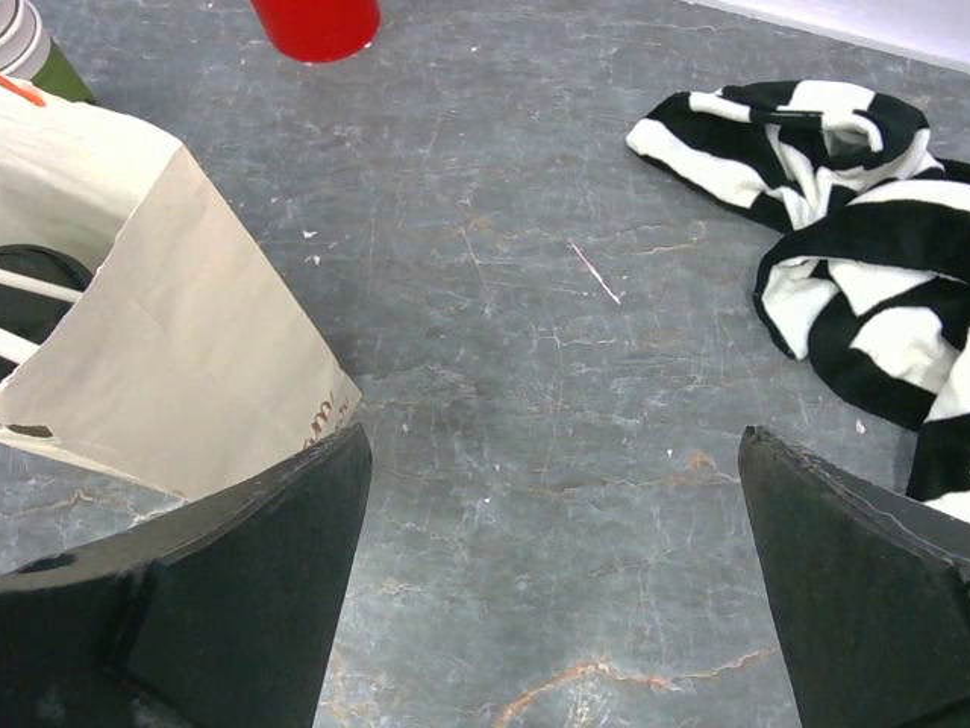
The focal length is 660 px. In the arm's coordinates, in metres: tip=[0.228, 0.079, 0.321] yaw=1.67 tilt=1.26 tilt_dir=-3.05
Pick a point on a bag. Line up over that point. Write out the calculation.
Bag: pixel (182, 382)
Spot straight below the gripper: (549, 562)
Gap right in the picture ~ -0.158 m
Gap up in the picture ~ 0.057 m
Picture right, in the arm's axes = (cos(yaw), sin(yaw)) = (cos(1.67), sin(1.67)) = (-0.099, 0.995)
Picture up, in the arm's axes = (-sin(yaw), cos(yaw)) = (-0.995, -0.099)
Move = gap right * picture right + gap up * picture up = -0.158 * (-0.099, 0.995) + 0.057 * (-0.995, -0.099) = (-0.041, -0.163) m
New position = tip + move = (0.228, 0.079) + (-0.041, -0.163) = (0.187, -0.084) m
Length of the move = sqrt((-0.041)**2 + (-0.163)**2) = 0.168 m
Lined up before moving (within 0.02 m)? 0.168 >= 0.02, so no
